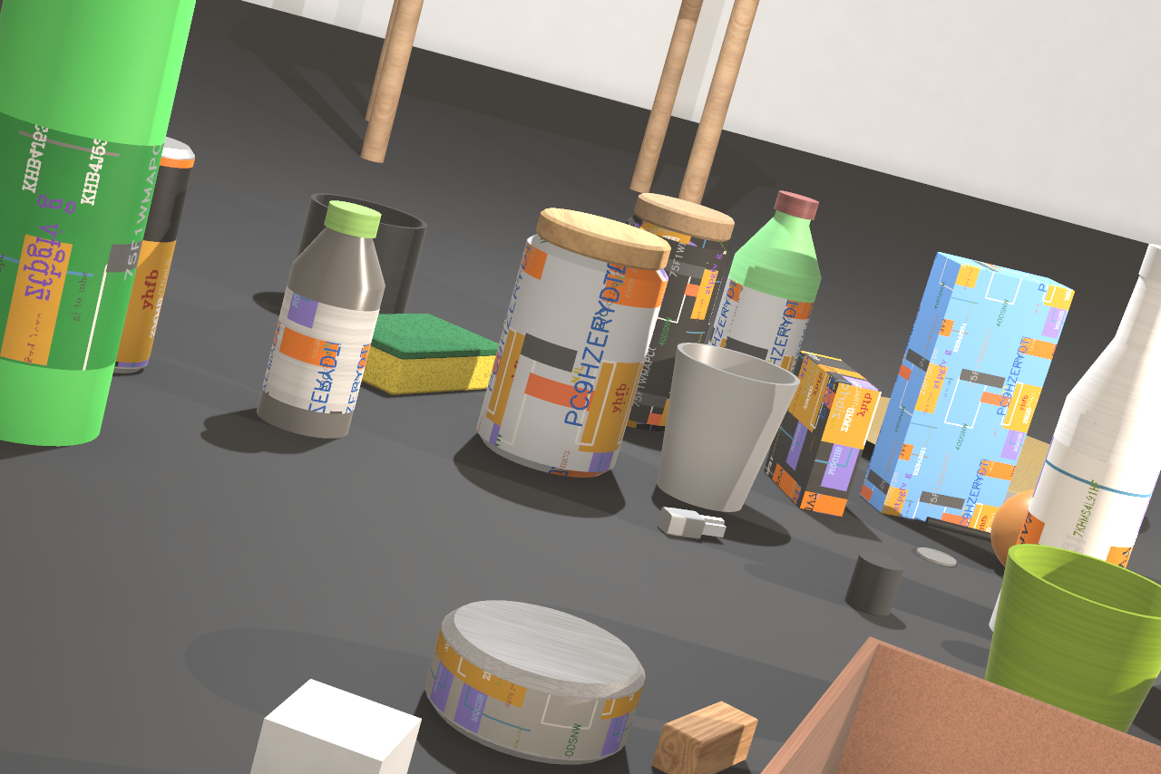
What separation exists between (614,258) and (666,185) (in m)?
1.74

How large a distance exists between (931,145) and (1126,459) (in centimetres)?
335.9

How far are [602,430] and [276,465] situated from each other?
217mm

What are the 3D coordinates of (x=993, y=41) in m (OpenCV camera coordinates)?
(0.927, -0.776, 4.236)

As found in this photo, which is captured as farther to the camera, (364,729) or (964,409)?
(964,409)

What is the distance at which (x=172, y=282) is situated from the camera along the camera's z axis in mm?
1344

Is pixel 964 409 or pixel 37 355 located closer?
pixel 37 355

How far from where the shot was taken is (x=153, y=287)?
108.0cm

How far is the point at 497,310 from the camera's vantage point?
5.127ft

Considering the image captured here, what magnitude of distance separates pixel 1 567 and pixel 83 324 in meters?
0.18

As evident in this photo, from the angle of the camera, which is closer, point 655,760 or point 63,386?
point 655,760

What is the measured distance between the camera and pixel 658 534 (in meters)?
1.07

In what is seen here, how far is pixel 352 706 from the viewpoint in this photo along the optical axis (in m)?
0.63

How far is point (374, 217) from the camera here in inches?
41.64

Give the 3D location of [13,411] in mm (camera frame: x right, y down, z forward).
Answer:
(-276, 12, 919)

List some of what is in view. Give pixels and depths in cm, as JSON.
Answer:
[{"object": "coin", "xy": [936, 556], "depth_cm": 117.7}, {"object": "bottle", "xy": [326, 327], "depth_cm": 105.4}]

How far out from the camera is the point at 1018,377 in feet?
4.10

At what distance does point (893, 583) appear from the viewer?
40.56 inches
